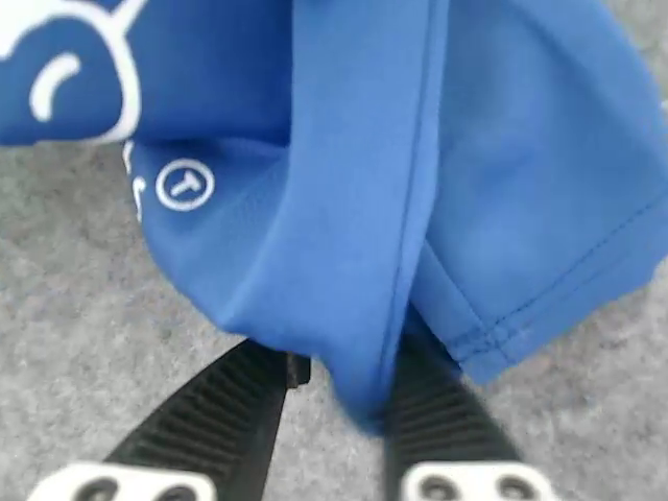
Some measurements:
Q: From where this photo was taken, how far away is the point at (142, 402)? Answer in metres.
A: 0.143 m
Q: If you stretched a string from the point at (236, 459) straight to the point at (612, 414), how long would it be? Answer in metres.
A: 0.128 m
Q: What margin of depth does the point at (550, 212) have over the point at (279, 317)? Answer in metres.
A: 0.027 m
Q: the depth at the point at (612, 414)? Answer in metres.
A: 0.154 m
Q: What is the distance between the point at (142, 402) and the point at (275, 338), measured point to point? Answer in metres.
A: 0.075 m
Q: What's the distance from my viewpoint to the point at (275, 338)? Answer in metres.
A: 0.092 m
